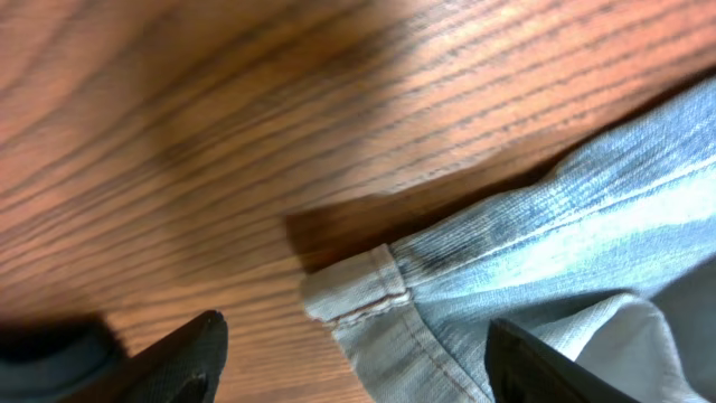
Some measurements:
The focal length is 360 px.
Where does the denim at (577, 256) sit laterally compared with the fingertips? 3.2 in to the right
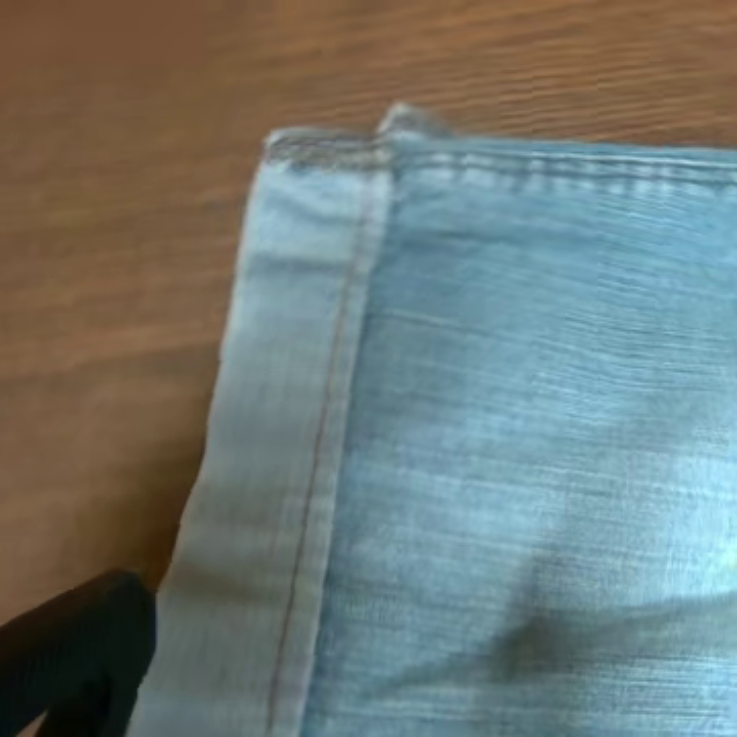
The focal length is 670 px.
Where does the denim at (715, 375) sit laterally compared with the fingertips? 3.0 in to the right
